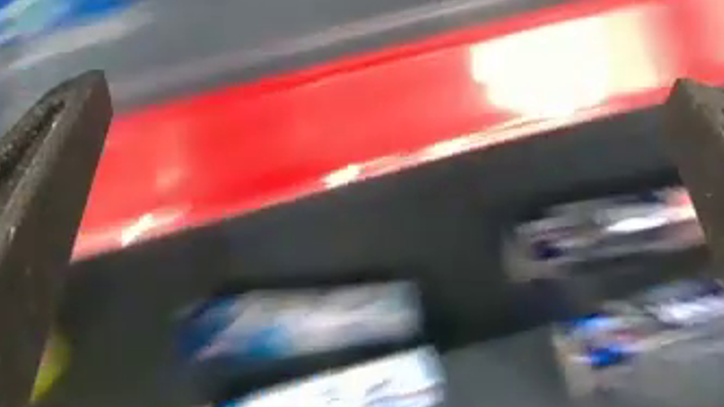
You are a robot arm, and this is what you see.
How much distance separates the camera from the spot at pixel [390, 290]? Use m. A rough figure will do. approximately 0.63 metres
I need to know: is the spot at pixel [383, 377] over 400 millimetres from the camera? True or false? true
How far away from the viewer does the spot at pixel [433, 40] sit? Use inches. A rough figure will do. approximately 9 inches
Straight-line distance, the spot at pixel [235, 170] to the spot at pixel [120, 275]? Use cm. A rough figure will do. approximately 49 centimetres
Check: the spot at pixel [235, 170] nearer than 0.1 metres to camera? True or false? false
